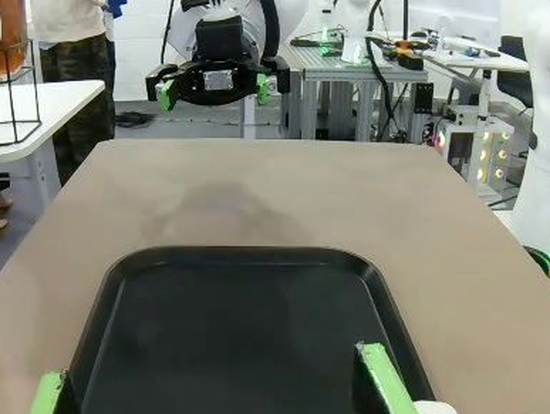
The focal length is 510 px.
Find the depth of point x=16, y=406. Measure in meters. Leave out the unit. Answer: 0.325
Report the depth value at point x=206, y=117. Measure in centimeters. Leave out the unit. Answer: 391.6
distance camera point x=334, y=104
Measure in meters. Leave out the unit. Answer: 2.566
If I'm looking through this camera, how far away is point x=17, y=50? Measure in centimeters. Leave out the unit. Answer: 80.0
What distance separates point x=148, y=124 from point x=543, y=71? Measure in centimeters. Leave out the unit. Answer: 347.6
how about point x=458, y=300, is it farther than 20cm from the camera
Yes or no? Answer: Yes
